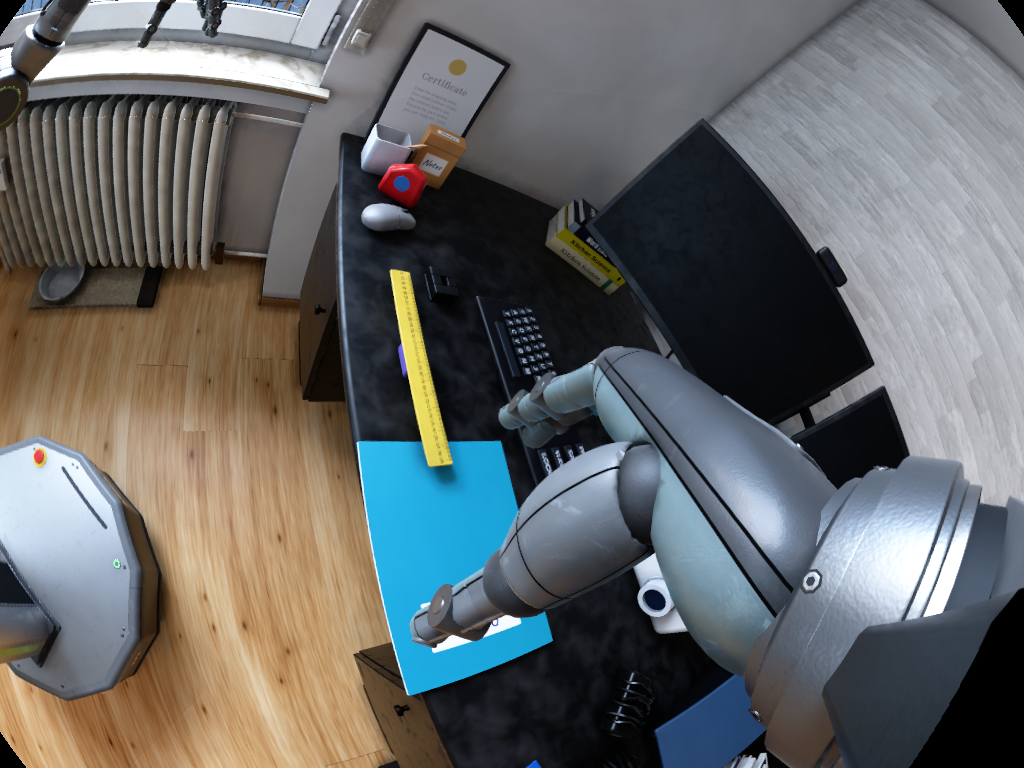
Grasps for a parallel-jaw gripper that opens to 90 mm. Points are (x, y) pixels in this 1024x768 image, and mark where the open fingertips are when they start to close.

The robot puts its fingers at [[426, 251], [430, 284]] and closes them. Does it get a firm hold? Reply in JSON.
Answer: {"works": false, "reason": "finger_hits_object"}

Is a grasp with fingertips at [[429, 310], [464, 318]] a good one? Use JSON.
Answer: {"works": false, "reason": "misses"}

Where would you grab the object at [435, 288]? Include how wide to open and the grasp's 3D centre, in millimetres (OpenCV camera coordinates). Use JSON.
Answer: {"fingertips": [[421, 273], [456, 304]], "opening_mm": 82, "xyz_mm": [-124, -161, 610]}

